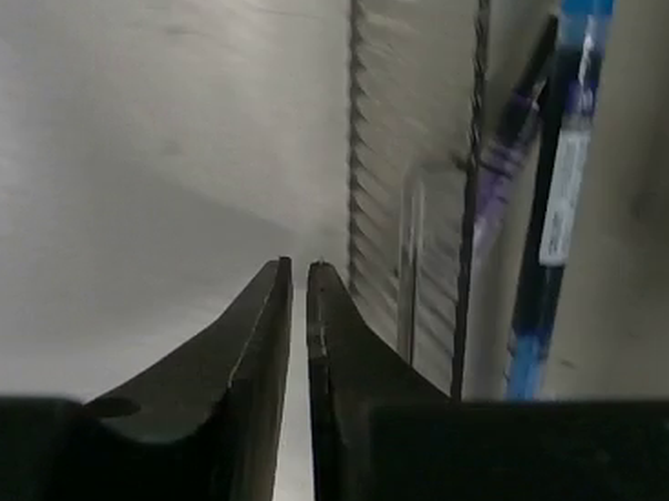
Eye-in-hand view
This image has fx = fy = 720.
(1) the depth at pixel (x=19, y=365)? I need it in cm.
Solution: Approximately 15.0cm.
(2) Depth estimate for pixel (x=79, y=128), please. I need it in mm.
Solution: It's roughly 135mm from the lens.
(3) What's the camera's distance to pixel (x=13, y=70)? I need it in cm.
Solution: 12.7cm from the camera.
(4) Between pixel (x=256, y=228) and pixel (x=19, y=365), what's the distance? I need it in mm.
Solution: The distance is about 57mm.
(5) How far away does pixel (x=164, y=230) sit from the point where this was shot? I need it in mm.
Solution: Approximately 150mm.
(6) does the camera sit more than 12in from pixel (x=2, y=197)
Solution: no
